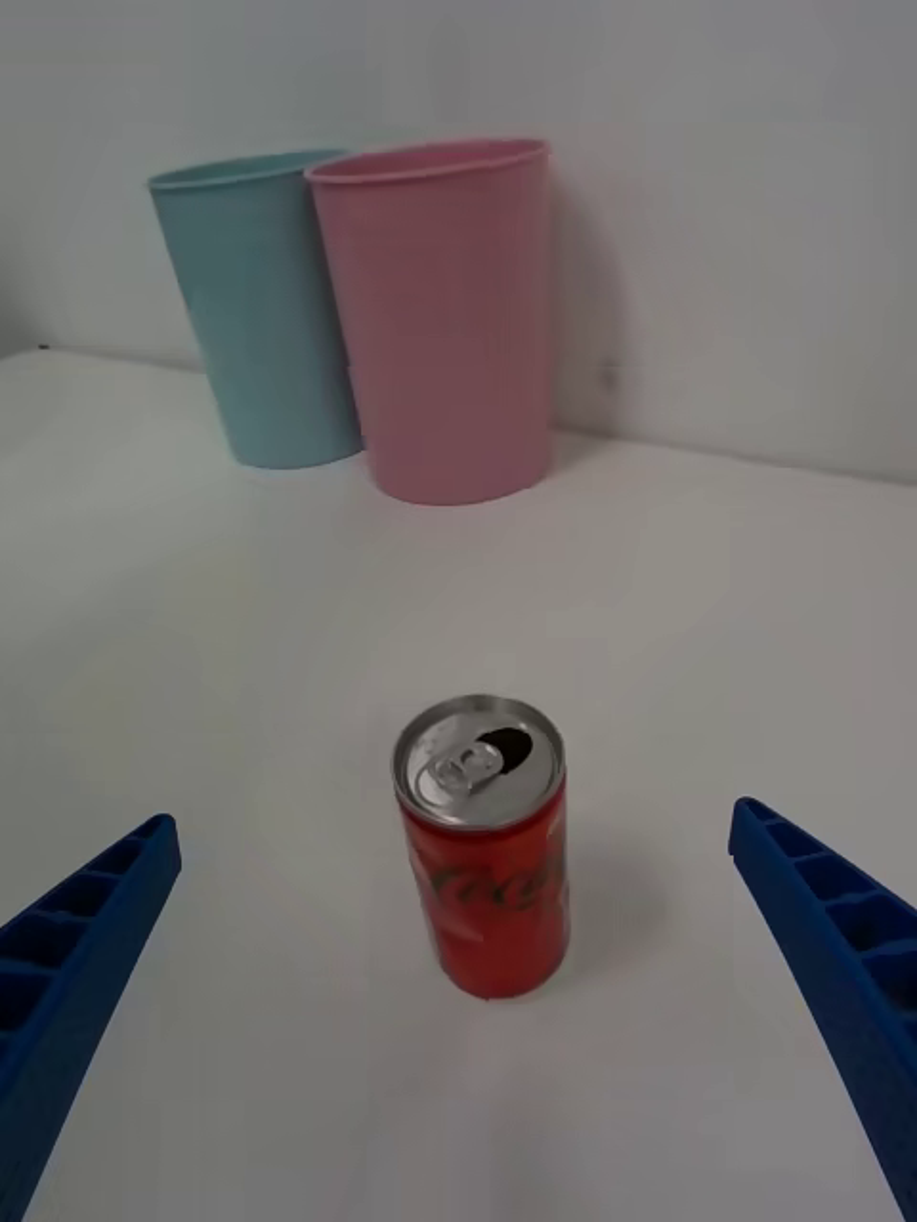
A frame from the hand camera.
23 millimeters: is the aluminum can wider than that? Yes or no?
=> yes
